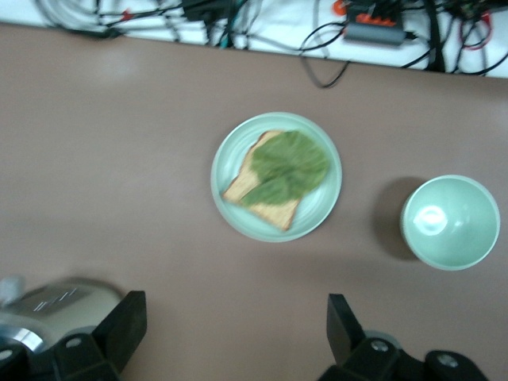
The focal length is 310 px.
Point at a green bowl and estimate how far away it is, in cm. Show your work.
Position in the image: (450, 220)
Edge pixels: (417, 256), (485, 188)
Size in pixels = √((485 − 417)² + (256 − 188)²) = 96 px
True size ≈ 13.6 cm
Depth = focal length × true size / size in pixels = 310 × 13.6 / 96 = 43.9 cm
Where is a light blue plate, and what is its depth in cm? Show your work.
Position in the image: (316, 205)
Edge pixels: (229, 223), (322, 131)
Size in pixels = √((322 − 229)² + (223 − 131)²) = 131 px
True size ≈ 20.7 cm
Depth = focal length × true size / size in pixels = 310 × 20.7 / 131 = 49.0 cm
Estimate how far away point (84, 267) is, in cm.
51.1
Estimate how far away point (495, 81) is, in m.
0.50
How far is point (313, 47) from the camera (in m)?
0.51
